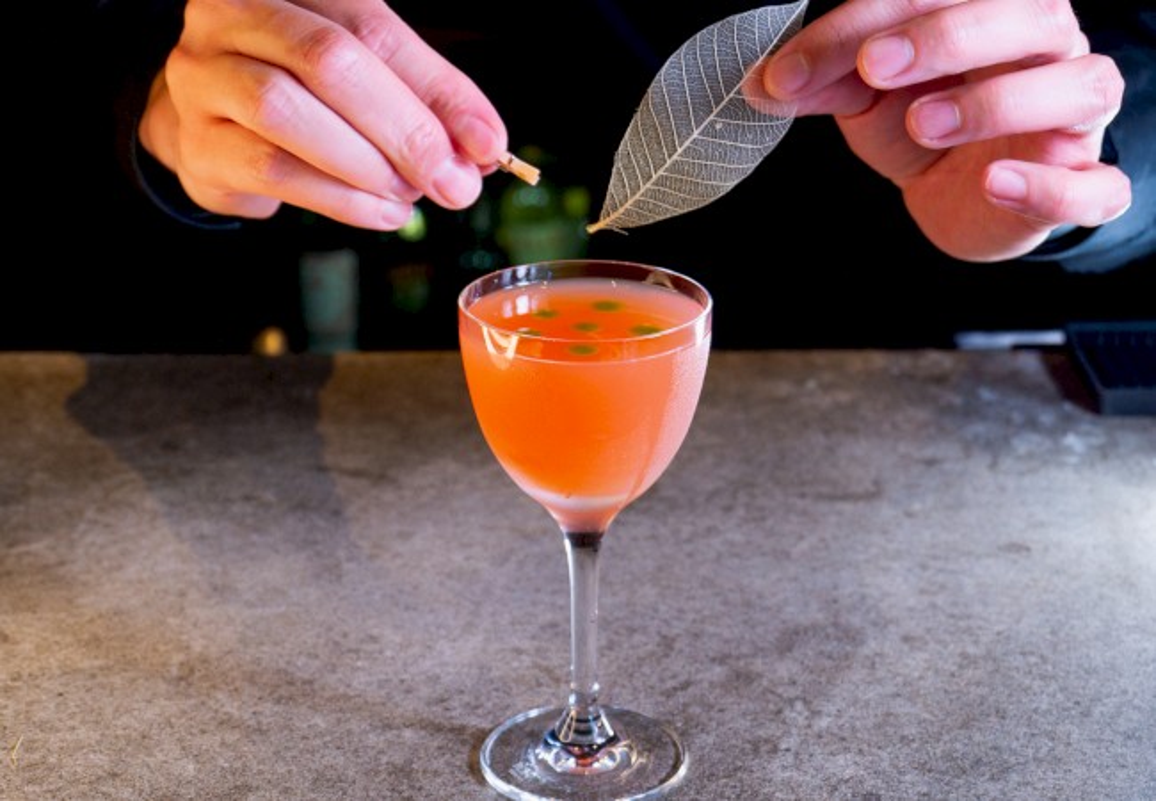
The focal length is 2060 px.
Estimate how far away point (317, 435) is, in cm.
75.0
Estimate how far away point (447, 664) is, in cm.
59.4
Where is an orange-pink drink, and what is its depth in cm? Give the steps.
Pixel: (586, 387)
Edge pixels: (562, 527), (603, 278)
Size in the image = √((603 − 562)² + (527 − 278)²) = 252 px
Physical size ≈ 6.6 cm
Distance = focal length × physical size / size in the image = 2060 × 6.6 / 252 = 54.0 cm
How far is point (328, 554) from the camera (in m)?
0.656
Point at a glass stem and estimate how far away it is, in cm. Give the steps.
Pixel: (584, 657)
Edge pixels: (580, 762), (584, 533)
Size in the image = √((584 − 580)² + (762 − 533)²) = 229 px
Physical size ≈ 6.2 cm
Distance = focal length × physical size / size in the image = 2060 × 6.2 / 229 = 55.8 cm
